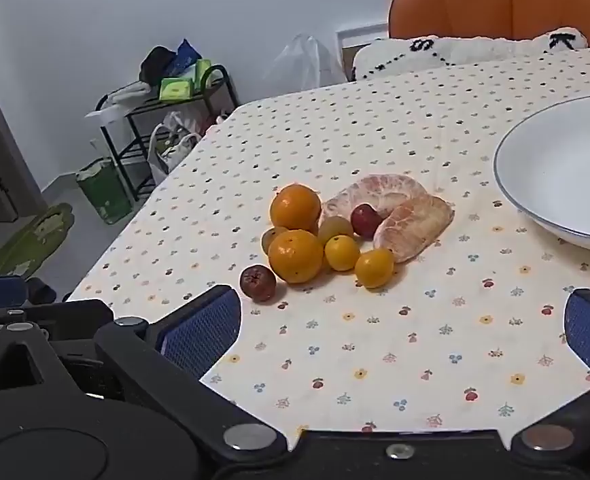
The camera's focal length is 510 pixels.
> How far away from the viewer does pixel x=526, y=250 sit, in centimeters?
Approx. 31.9 cm
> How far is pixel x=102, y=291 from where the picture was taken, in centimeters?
Approx. 45.3 cm
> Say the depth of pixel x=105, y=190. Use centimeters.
Approx. 228.2 cm
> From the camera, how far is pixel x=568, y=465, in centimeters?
Approx. 5.1 cm
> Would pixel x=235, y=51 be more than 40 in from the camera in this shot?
Yes
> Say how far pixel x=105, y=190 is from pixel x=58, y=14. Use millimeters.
Approx. 912 mm
